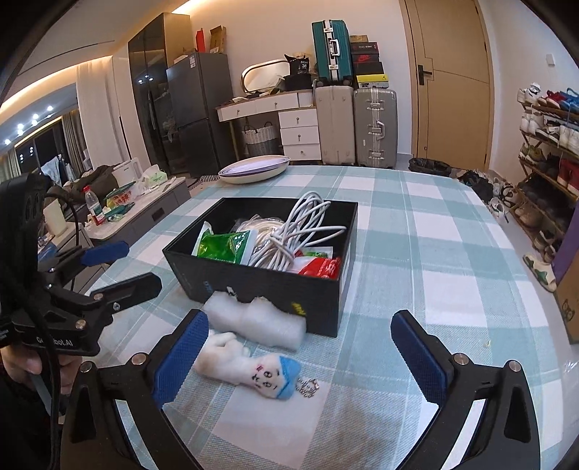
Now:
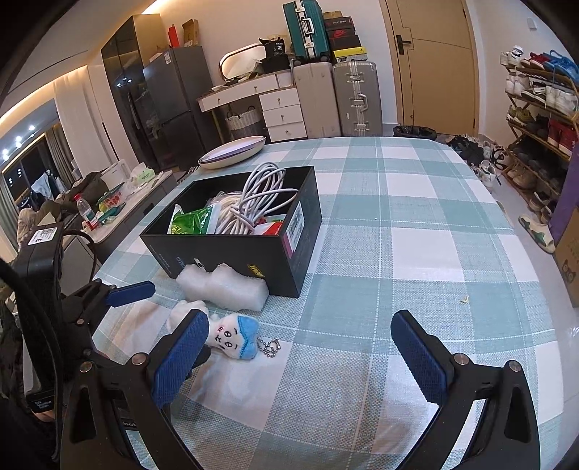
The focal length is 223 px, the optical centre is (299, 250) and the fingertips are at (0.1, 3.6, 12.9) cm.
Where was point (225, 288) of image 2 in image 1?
[264, 324]
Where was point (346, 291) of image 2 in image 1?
[382, 333]
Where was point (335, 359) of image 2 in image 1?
[373, 400]
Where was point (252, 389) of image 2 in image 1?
[289, 429]
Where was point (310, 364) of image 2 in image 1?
[348, 405]
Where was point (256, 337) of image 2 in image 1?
[296, 378]
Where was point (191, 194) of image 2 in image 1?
[219, 212]
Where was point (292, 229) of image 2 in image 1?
[344, 271]
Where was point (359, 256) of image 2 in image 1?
[393, 298]
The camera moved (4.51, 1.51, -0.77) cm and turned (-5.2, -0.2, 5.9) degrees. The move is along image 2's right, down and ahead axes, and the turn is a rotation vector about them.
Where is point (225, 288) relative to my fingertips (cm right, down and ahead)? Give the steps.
Match in image 1: (264, 324)
Lens distortion: small
Without the rotation = (264, 324) rotated by (5.2, 0.2, -5.9) degrees = (272, 305)
Shift in x = 272 − 225 = 47 px
Pixels from centre = 272 − 299 = -27 px
Depth = (focal length × move right − pixels from centre × move ahead) / shift = (223 × 4.51 − (-27) × (-0.77)) / 47 = (1005.73 − 20.79) / 47 = 984.94 / 47 = 21.0 cm
Right of the camera ≈ -7.4 cm
Down from the camera ≈ 3.8 cm
Offset = (right, down, depth) − fingertips = (-7.4, 3.8, 21.0) − (0.1, 3.6, 12.9) = (-7.5, 0.2, 8.1) cm
Would closing now pinch that exact spot? no
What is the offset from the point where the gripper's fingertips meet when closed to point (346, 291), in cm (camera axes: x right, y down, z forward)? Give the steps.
Match in image 1: (382, 333)
Lens distortion: too large to triangulate
Depth by eye ≈ 21.5 cm
Right of the camera ≈ 4.7 cm
Down from the camera ≈ 4.1 cm
Offset = (right, down, depth) − fingertips = (4.7, 4.1, 21.5) − (0.1, 3.6, 12.9) = (4.6, 0.5, 8.6) cm
Would closing now pinch that exact spot? no
